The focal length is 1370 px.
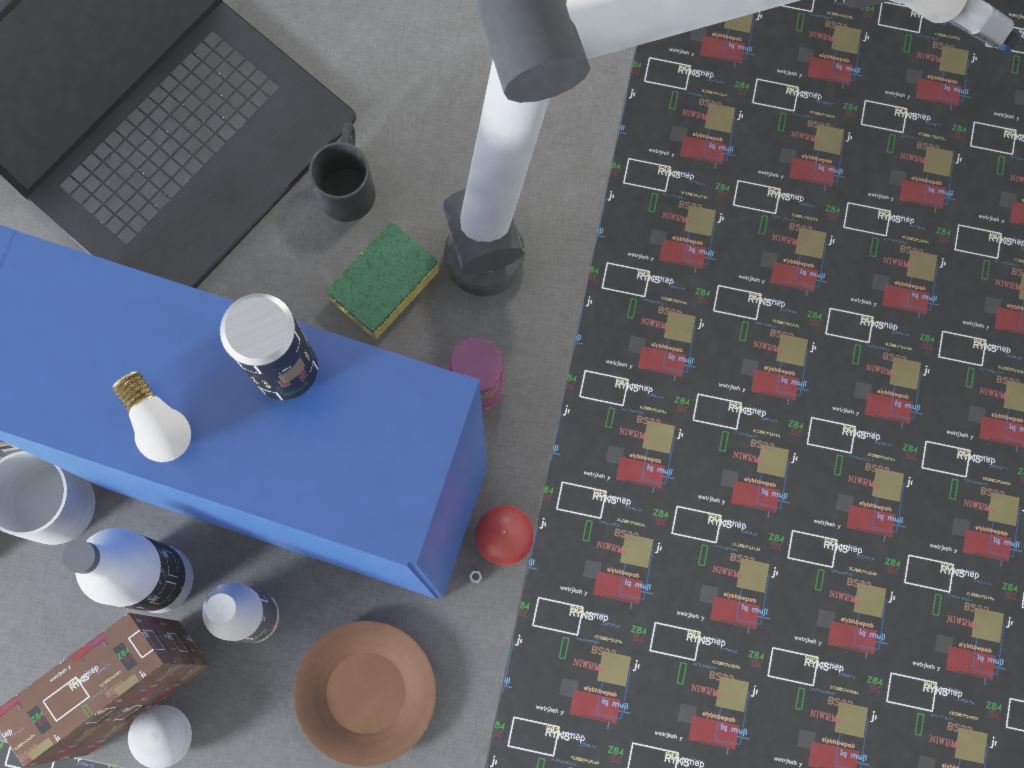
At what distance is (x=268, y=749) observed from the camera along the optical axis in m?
1.509

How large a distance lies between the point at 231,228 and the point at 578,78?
652 millimetres

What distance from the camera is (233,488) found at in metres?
1.087

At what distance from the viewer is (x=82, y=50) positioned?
156.9 centimetres

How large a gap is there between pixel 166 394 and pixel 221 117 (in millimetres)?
641

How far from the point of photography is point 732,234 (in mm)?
2447

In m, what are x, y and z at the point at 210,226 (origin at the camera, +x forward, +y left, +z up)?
(1.620, 0.356, 0.186)

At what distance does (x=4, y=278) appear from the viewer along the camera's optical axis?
112.2cm

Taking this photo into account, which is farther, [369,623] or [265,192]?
[265,192]

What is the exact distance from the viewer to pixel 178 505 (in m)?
1.371

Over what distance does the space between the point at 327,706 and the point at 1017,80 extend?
5.769 feet

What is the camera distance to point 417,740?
149.3cm

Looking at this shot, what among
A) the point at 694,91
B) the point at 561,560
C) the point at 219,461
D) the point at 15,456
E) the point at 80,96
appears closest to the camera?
the point at 219,461

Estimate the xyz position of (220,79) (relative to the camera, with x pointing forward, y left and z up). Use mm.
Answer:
(1658, 352, 368)

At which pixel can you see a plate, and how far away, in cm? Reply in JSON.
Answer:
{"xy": [364, 693], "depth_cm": 151.8}

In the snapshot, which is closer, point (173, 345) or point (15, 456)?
point (173, 345)

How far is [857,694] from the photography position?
2.282 meters

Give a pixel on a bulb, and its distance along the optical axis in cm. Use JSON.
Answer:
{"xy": [152, 420], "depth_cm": 105.7}

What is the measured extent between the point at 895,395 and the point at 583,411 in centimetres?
54.4
